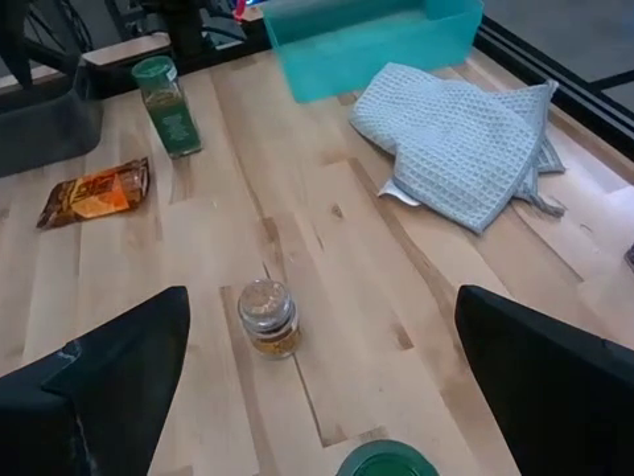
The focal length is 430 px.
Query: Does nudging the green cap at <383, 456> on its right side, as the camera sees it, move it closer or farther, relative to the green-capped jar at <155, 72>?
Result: closer
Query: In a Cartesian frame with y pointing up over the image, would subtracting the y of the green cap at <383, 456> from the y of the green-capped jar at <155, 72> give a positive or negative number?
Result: positive
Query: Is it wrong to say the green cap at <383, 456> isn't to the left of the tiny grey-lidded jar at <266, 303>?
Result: no
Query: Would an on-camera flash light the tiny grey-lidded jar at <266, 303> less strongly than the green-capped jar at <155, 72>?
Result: no
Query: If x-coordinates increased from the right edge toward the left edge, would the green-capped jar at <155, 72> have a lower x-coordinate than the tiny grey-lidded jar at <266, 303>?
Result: no
